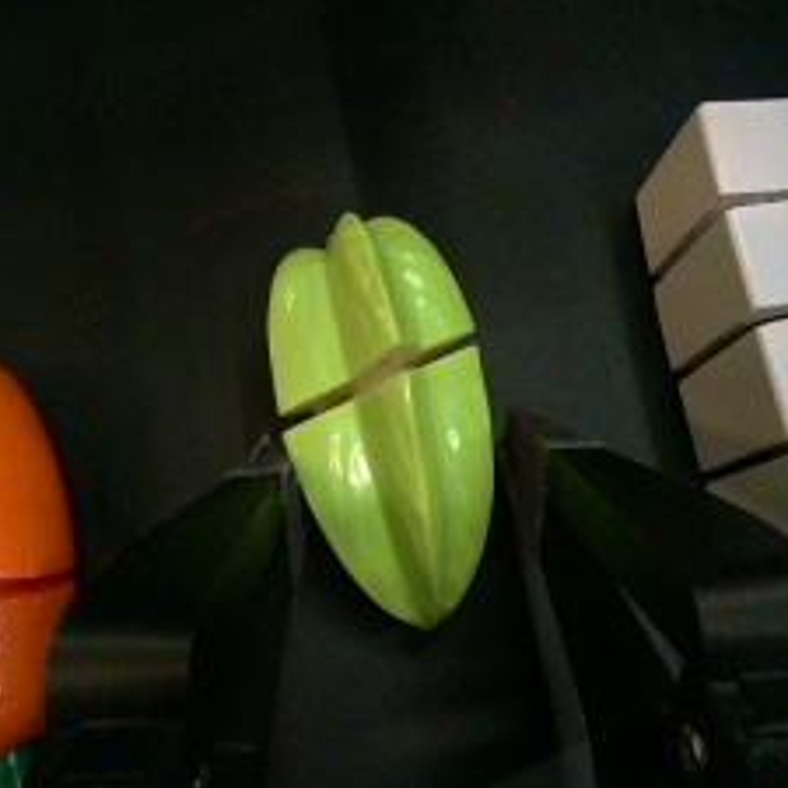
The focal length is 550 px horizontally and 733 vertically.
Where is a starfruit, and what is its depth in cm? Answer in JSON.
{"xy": [369, 334], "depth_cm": 11.6}
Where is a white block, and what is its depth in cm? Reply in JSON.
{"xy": [726, 155], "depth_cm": 13.8}
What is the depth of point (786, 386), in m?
0.125
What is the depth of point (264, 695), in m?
0.106
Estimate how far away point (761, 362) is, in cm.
12.9
